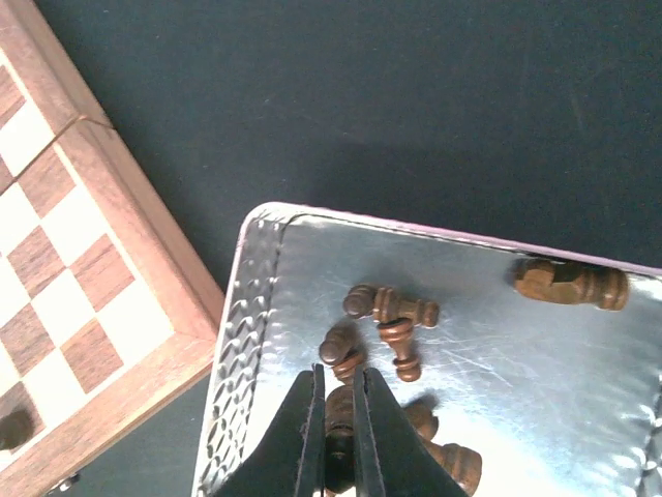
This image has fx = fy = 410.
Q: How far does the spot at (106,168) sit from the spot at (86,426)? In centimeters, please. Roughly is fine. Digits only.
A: 13
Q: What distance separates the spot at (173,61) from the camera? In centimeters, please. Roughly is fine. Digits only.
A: 22
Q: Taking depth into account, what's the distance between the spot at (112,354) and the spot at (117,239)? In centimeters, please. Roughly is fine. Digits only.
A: 6
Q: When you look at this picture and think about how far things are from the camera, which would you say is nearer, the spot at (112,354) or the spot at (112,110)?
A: spot at (112,354)
